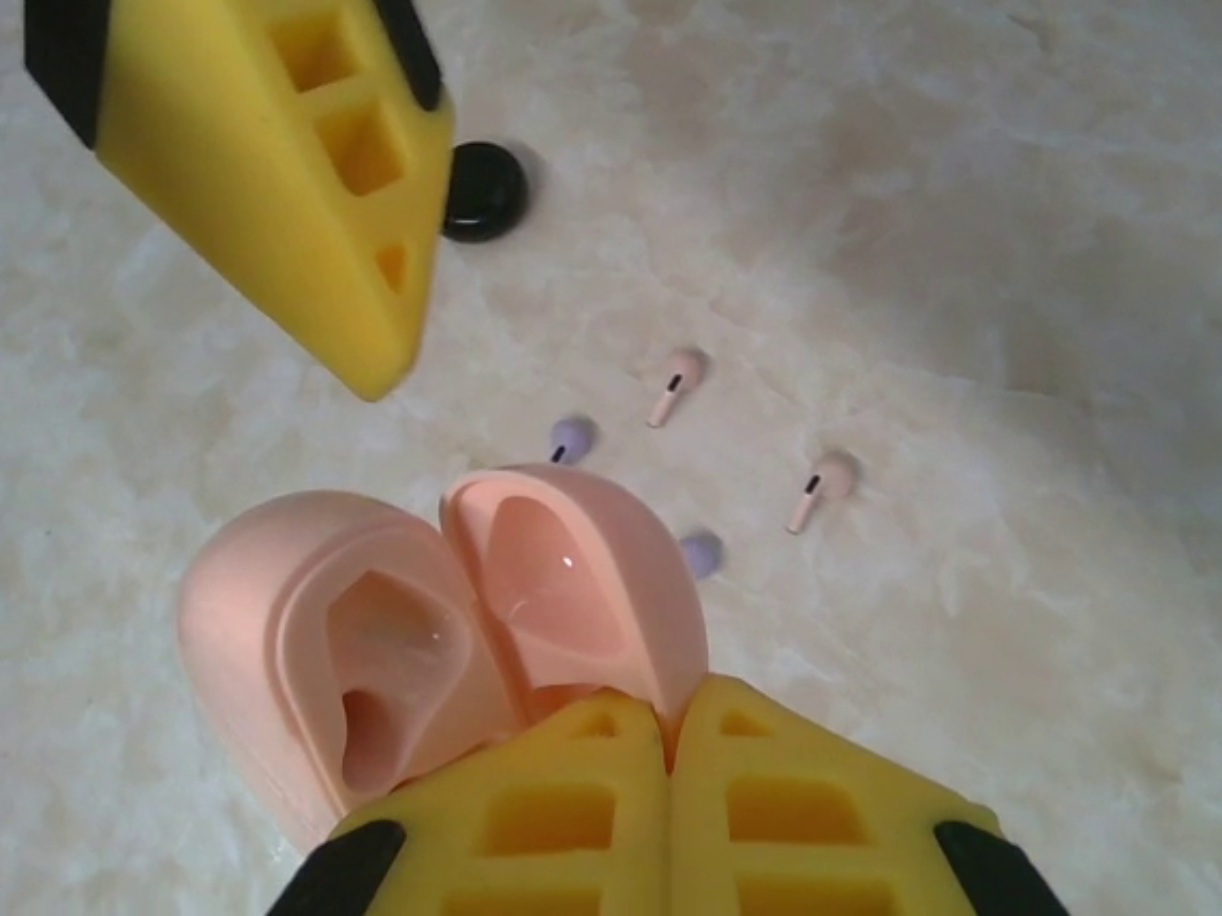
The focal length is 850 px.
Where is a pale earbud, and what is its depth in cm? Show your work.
Pixel: (831, 478)
Endpoints: (786, 526), (852, 459)
Apparent size = √((852 − 786)² + (526 − 459)²) = 94 px
True size ≈ 3.7 cm
Depth = focal length × true size / apparent size = 850 × 3.7 / 94 = 33.5 cm
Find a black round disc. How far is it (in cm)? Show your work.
Pixel: (489, 187)
Endpoints: (482, 241), (495, 143)
Apparent size = √((495 − 482)² + (241 − 143)²) = 99 px
True size ≈ 4.6 cm
Depth = focal length × true size / apparent size = 850 × 4.6 / 99 = 39.5 cm
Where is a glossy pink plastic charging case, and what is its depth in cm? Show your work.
Pixel: (364, 647)
Endpoints: (203, 703), (676, 546)
Apparent size = √((676 − 203)² + (703 − 546)²) = 498 px
True size ≈ 4.9 cm
Depth = focal length × true size / apparent size = 850 × 4.9 / 498 = 8.4 cm
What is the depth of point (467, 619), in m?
0.086
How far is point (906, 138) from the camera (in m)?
0.371
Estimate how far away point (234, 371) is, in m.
0.383
